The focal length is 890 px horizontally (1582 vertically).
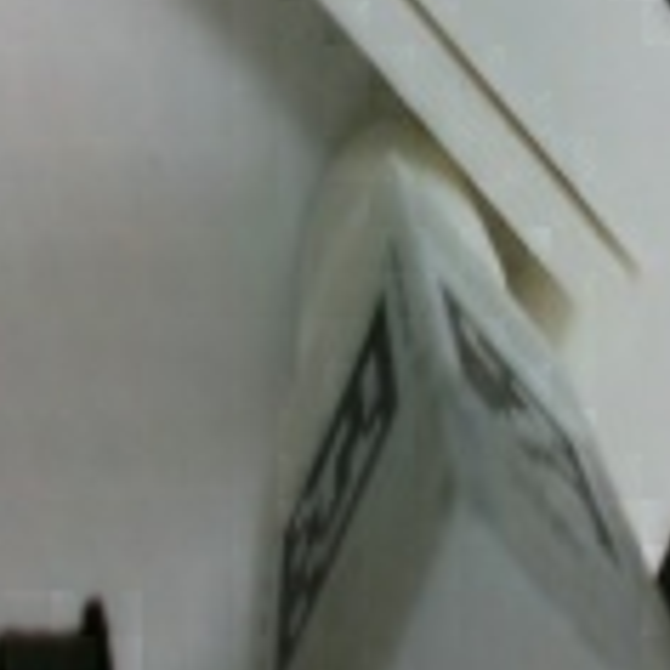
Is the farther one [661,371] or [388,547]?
[661,371]

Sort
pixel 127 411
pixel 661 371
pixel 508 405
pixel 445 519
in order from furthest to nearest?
pixel 127 411, pixel 661 371, pixel 508 405, pixel 445 519

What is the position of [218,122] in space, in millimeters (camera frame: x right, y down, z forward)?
(-19, -20, 152)

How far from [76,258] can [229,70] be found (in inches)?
1.23

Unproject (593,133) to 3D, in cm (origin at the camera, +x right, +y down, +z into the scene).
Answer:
(3.9, -1.7, 13.1)

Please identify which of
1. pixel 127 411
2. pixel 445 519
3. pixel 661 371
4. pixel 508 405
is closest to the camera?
pixel 445 519

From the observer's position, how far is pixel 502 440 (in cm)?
8.1

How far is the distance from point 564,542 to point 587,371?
0.065 m

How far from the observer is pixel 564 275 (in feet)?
0.442

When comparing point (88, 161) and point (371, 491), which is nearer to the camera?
point (371, 491)

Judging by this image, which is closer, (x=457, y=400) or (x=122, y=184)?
(x=457, y=400)

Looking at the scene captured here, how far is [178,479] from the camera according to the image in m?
0.164

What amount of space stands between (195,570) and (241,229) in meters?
0.037

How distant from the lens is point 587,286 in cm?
13.5

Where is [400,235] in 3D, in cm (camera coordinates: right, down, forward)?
(0.8, -0.6, 10.4)

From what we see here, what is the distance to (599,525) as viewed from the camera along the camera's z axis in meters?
0.088

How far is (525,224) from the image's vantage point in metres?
0.133

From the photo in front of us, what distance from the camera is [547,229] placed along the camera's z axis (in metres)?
0.133

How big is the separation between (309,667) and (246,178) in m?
0.082

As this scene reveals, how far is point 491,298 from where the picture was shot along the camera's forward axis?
0.114 m

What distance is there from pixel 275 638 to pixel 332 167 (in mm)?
74

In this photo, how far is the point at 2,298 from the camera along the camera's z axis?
0.156m
